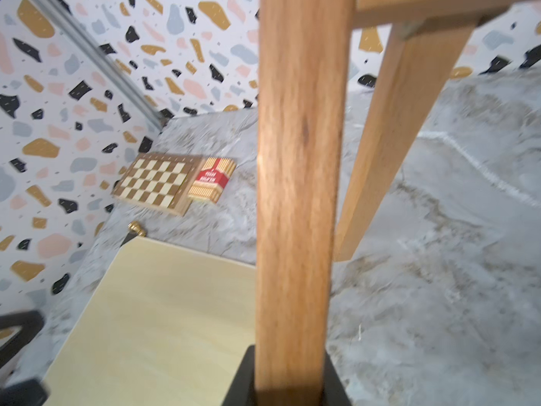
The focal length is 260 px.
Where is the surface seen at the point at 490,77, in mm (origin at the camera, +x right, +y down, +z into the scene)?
(343, -182, 385)

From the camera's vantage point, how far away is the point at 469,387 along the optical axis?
0.736 ft

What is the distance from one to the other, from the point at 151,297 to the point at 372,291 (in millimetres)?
367

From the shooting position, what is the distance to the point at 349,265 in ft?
1.090

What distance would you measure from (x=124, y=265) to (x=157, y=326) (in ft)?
0.563

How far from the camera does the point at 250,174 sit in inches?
20.03

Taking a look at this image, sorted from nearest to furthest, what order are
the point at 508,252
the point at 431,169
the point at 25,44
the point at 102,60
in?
the point at 508,252 → the point at 431,169 → the point at 25,44 → the point at 102,60

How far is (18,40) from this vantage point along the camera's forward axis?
1.891 feet

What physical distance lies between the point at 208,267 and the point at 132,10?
0.517m

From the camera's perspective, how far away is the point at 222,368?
337 millimetres

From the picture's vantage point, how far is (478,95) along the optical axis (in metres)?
0.376

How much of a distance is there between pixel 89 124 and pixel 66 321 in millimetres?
437

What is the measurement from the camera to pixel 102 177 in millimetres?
717

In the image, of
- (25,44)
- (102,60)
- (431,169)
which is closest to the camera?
(431,169)

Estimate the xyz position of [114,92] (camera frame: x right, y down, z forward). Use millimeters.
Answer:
(-414, -274, 727)

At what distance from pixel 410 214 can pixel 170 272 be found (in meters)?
0.400

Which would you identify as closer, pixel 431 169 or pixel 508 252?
pixel 508 252

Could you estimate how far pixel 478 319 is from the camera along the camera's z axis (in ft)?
0.806

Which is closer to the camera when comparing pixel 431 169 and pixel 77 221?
pixel 431 169

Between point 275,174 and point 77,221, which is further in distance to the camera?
point 77,221

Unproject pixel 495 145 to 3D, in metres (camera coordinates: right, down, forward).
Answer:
(0.301, -0.071, 0.327)

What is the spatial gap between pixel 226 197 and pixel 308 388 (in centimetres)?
45.0

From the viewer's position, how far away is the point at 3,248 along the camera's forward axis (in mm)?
568
